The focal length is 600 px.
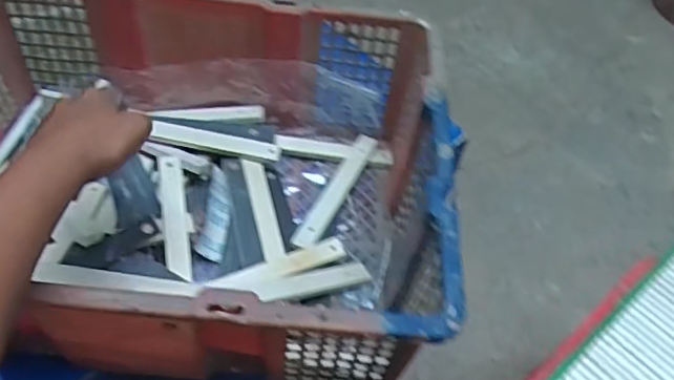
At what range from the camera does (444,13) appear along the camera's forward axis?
1.361m

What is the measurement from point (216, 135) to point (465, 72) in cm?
74.9

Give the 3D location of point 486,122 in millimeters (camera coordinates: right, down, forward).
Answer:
(297, -134, 1188)

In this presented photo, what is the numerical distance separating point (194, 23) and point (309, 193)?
211 mm

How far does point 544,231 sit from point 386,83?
1.671ft

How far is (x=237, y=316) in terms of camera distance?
0.380 meters

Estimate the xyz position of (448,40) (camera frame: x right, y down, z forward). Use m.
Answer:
(0.240, -0.321, 1.285)

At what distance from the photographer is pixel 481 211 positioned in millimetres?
1035

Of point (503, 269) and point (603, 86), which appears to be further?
point (603, 86)

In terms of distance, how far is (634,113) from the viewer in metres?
1.215

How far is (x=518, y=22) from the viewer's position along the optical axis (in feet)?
4.484

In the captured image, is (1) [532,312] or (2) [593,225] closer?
(1) [532,312]

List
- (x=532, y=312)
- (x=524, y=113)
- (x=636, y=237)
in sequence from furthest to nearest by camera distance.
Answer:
(x=524, y=113) → (x=636, y=237) → (x=532, y=312)

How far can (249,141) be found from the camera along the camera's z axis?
641 mm

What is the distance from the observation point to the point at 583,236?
1.017 metres

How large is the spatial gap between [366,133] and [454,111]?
22.01 inches

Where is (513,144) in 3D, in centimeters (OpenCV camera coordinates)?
(34.0, -8.8, 115.1)

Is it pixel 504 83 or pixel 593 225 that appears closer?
pixel 593 225

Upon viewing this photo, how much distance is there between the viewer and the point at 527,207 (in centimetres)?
105.0

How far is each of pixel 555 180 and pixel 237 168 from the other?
2.268ft

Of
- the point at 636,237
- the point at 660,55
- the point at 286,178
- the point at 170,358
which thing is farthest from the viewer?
the point at 660,55

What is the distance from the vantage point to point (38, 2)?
2.012 feet

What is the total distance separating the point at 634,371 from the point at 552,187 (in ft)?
1.985
